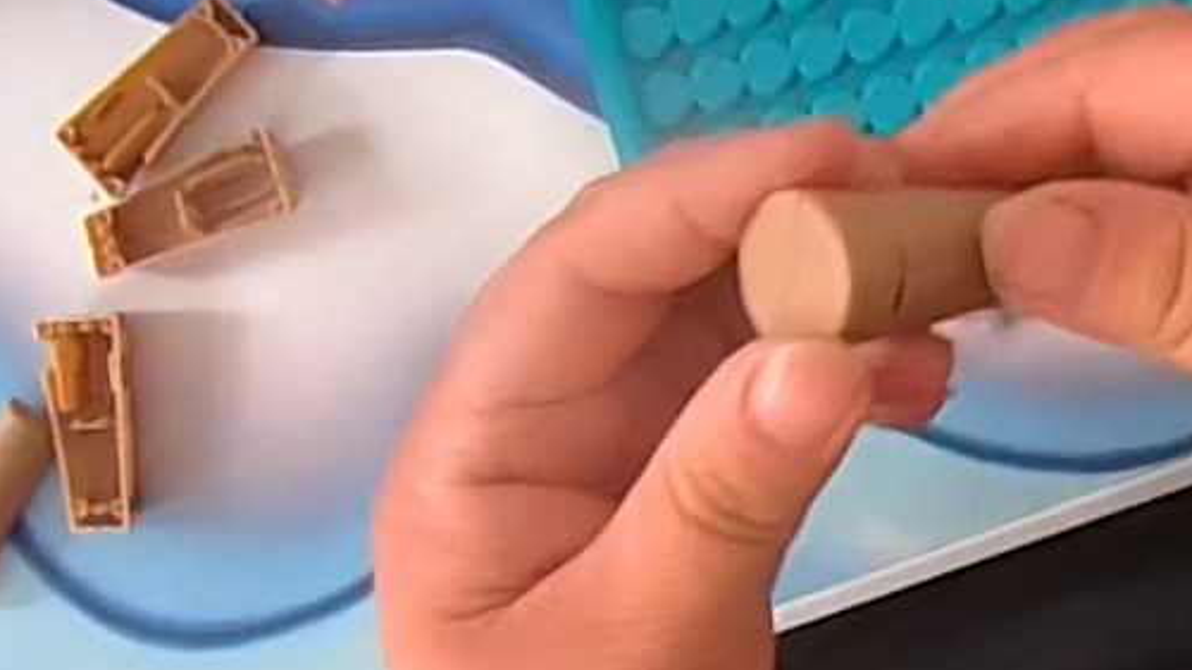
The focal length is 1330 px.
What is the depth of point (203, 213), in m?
0.302
